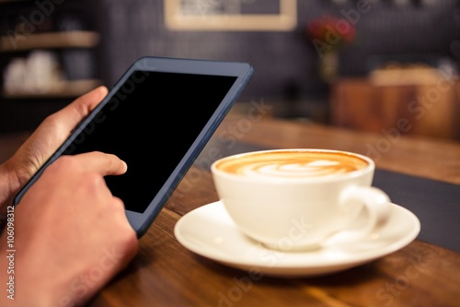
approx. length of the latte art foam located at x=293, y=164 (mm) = 96
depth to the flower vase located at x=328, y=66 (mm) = 3281
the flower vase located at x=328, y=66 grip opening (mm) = 73
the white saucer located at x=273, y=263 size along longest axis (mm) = 147
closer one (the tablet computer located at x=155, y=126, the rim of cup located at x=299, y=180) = rim of cup
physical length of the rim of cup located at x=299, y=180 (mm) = 102
